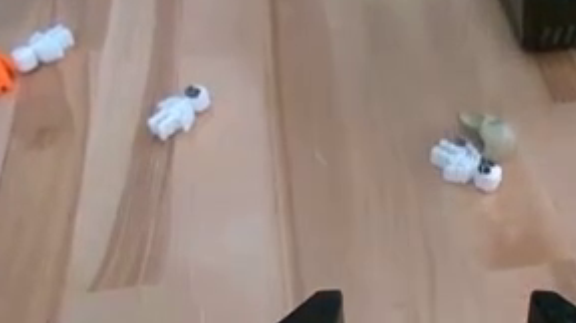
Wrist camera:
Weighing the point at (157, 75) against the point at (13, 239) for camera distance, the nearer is the point at (13, 239).
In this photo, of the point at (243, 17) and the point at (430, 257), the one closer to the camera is the point at (430, 257).
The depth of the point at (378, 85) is 358 mm.
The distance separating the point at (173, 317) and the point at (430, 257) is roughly 111 mm.
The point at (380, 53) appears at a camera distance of 376 mm.
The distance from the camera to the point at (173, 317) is 275 mm.
